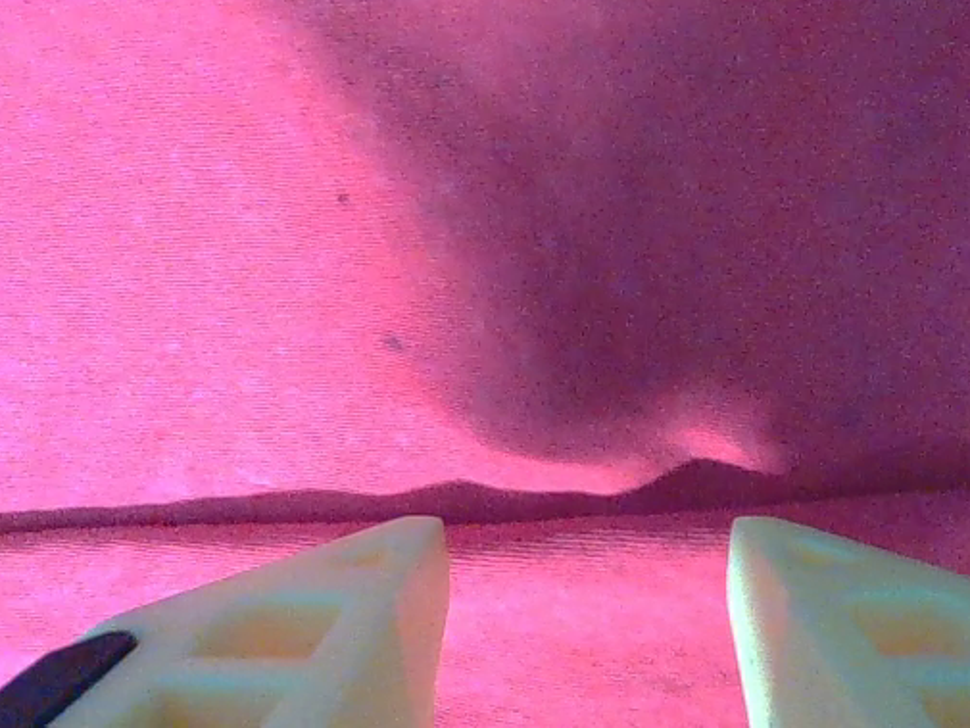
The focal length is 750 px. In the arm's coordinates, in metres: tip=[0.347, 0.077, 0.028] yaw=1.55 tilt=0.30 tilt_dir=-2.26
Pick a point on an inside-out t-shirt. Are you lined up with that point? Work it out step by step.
Inside-out t-shirt: at (246, 189)
Going straight down, the gripper lands at: (615, 477)
Error right in the picture ≈ -0.054 m
Error up in the picture ≈ 0.042 m
Picture right, in the arm's axes = (cos(yaw), sin(yaw)) = (cos(1.55), sin(1.55)) = (0.021, 1.000)
Picture up, in the arm's axes = (-sin(yaw), cos(yaw)) = (-1.000, 0.021)
Move = error right × picture right + error up × picture up = -0.054 × (0.021, 1.000) + 0.042 × (-1.000, 0.021) = (-0.043, -0.053) m
Goal = tip + move = (0.347, 0.077) + (-0.043, -0.053) = (0.304, 0.024) m
Length of the move = √((-0.043)² + (-0.053)²) = 0.068 m
Lined up (within 0.02 m)? 0.068 ≥ 0.02, so no
